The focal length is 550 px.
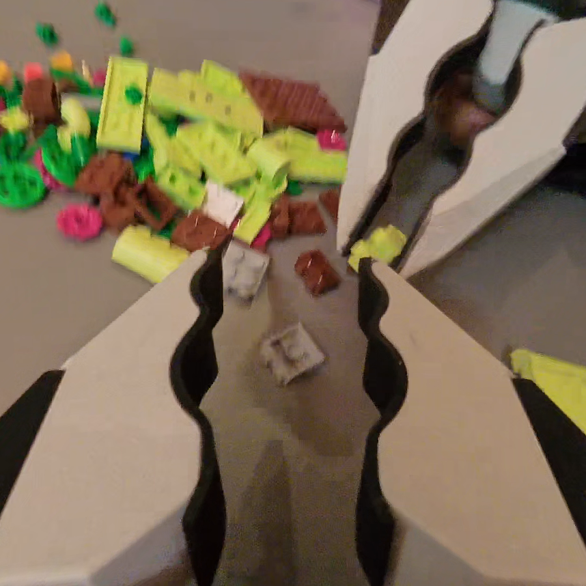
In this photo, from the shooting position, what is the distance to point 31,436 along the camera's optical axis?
3.19 inches

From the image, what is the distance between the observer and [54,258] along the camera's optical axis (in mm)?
191

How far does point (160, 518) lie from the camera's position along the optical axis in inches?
2.69

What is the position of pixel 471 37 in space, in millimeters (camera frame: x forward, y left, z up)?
(176, -56, 79)

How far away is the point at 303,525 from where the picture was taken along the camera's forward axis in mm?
164

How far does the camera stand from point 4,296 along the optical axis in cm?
17.9

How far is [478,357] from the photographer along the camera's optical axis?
0.097 meters

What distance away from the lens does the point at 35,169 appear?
20.5 centimetres

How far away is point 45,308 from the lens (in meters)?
0.180

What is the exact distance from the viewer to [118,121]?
0.713 ft
